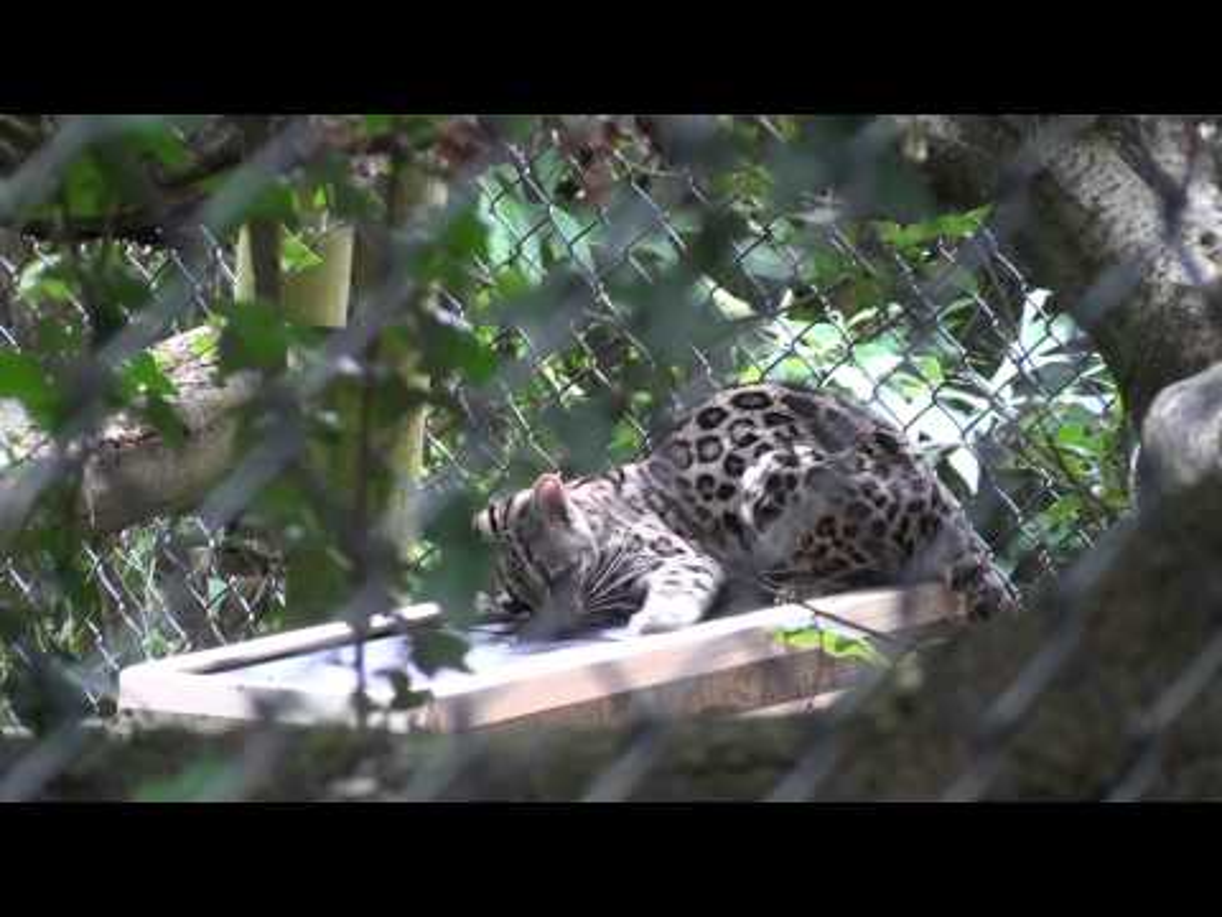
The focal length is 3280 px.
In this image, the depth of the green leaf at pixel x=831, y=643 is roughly 318 centimeters.
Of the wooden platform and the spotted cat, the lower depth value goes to the wooden platform.
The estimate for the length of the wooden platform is 83 centimeters.
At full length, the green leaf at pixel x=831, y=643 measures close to 11 centimeters.
